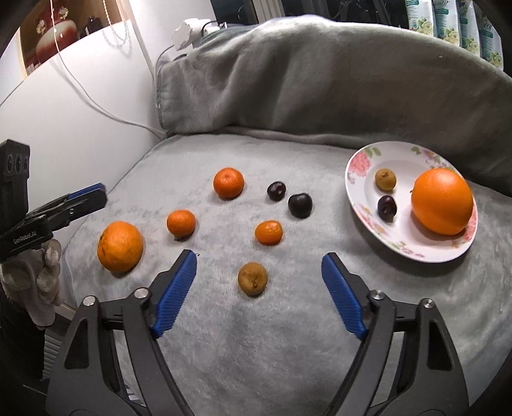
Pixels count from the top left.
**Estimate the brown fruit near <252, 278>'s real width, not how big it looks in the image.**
2.8 cm

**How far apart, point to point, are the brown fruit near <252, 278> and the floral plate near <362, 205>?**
12.3 cm

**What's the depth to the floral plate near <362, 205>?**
17.3 cm

